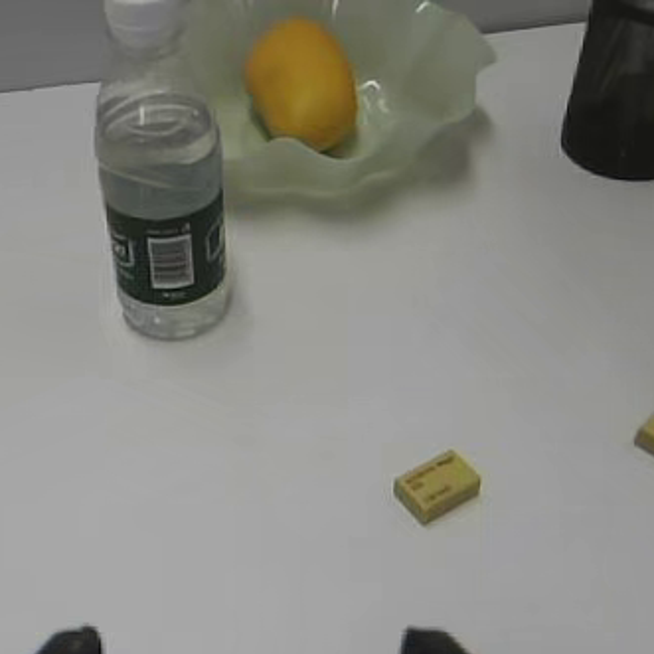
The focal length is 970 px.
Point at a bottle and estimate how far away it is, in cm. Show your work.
Position in the image: (157, 139)
Opposite edges: (99, 172), (219, 164)
Span in pixels = √((219 - 99)² + (172 - 164)²) = 120 px
Physical span ≈ 5.6 cm
Depth = focal length × physical span / span in pixels = 970 × 5.6 / 120 = 45.3 cm
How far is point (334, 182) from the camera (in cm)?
56.1
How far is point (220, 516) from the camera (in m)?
0.433
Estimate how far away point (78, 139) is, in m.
0.644
